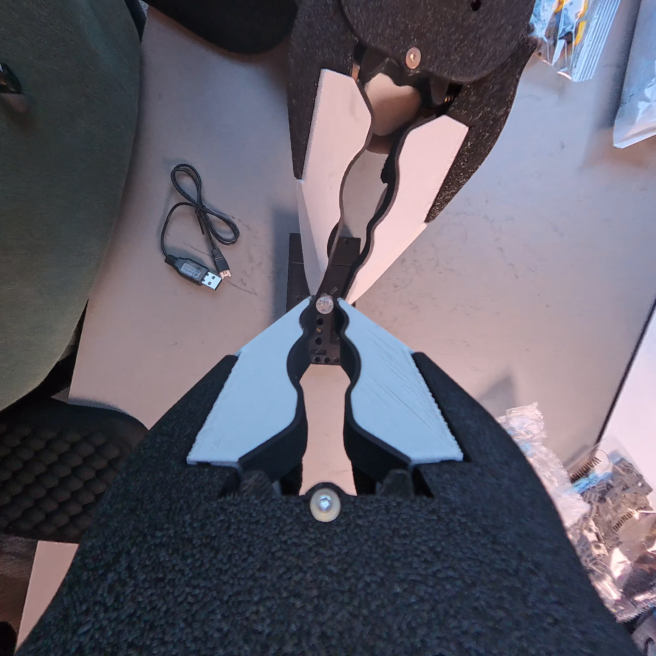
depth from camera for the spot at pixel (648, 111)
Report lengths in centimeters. 20.6 cm
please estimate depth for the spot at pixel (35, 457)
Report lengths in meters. 0.243 m
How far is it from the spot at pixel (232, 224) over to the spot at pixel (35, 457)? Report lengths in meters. 0.269 m
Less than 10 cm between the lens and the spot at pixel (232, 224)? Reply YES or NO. NO
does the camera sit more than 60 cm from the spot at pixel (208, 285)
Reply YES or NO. NO
